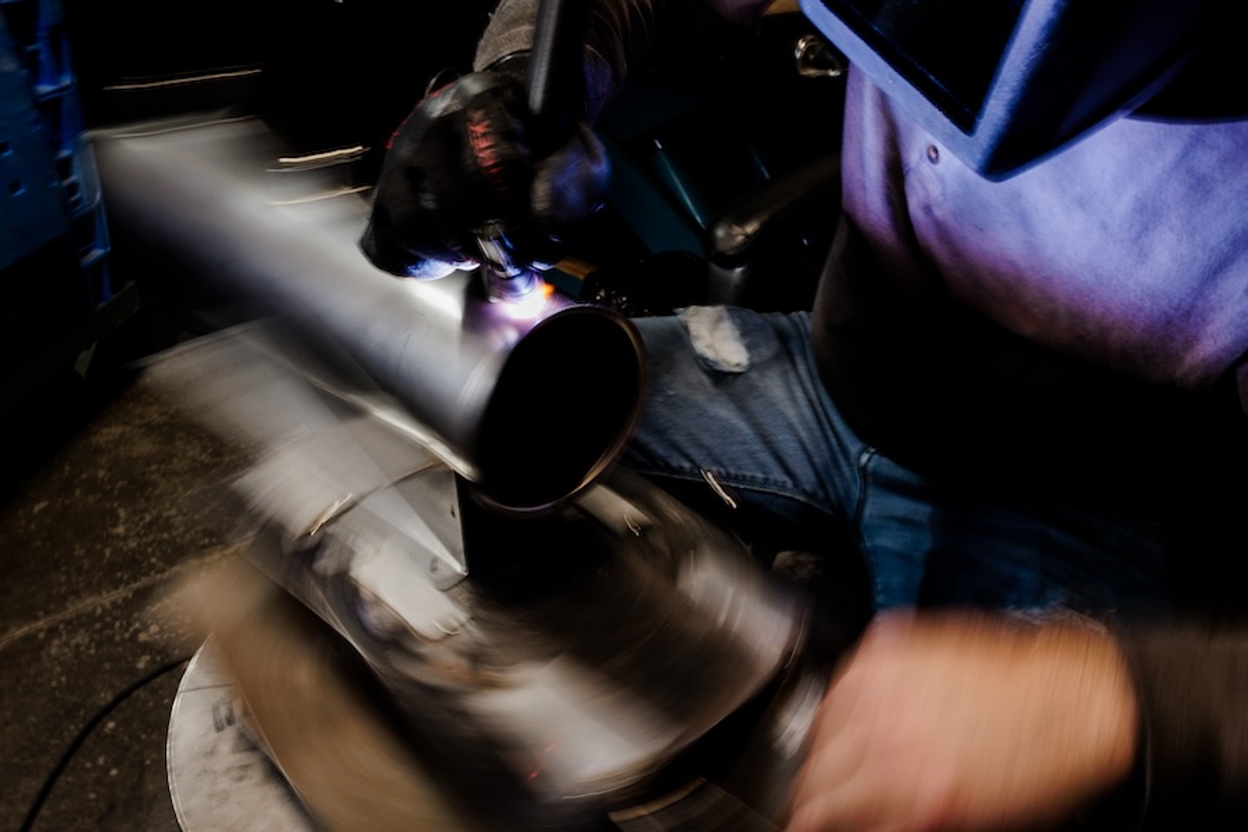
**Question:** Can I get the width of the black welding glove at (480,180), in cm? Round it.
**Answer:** 12 centimetres.

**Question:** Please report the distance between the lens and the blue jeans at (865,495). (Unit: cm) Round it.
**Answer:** 72 centimetres.

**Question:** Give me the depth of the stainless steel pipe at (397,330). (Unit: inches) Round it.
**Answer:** 18 inches.

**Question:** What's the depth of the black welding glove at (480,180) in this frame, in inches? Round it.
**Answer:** 19 inches.

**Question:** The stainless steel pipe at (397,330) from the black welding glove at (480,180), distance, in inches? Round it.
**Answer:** 3 inches.

